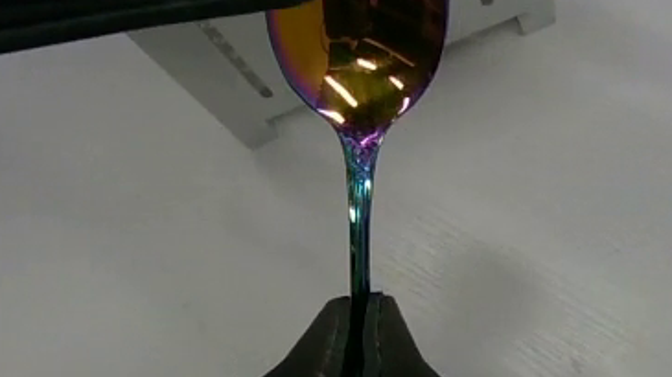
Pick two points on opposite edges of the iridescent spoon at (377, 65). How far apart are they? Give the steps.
Real size ~ 2.9 cm
Endpoints: (275, 52), (434, 73)
Size in the image = sqrt((434 - 275)**2 + (73 - 52)**2) = 160 px
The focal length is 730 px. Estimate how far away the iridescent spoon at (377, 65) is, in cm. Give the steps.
Distance from the camera = focal length * real size / size in the image = 730 * 2.9 / 160 = 13.2 cm
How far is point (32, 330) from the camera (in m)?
0.426
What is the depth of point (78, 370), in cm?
40.5
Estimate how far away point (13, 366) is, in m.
0.420
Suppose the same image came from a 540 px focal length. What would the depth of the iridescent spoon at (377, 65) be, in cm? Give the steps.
Distance from the camera = focal length * real size / size in the image = 540 * 2.9 / 160 = 9.8 cm
